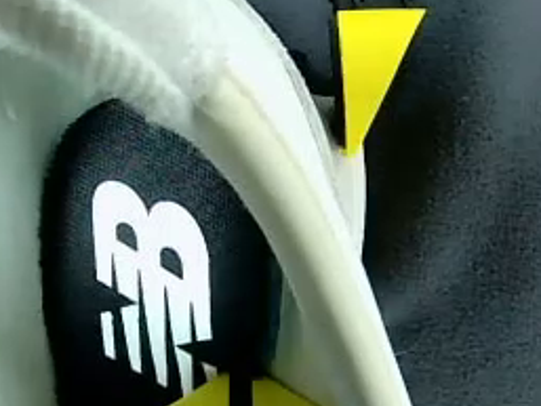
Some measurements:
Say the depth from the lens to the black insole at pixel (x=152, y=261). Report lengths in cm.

Roughly 9.6 centimetres from the viewpoint.

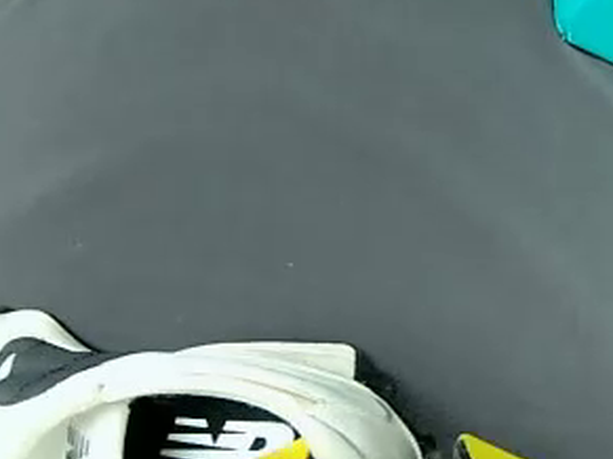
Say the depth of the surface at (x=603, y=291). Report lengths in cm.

Roughly 19.5 centimetres from the viewpoint.

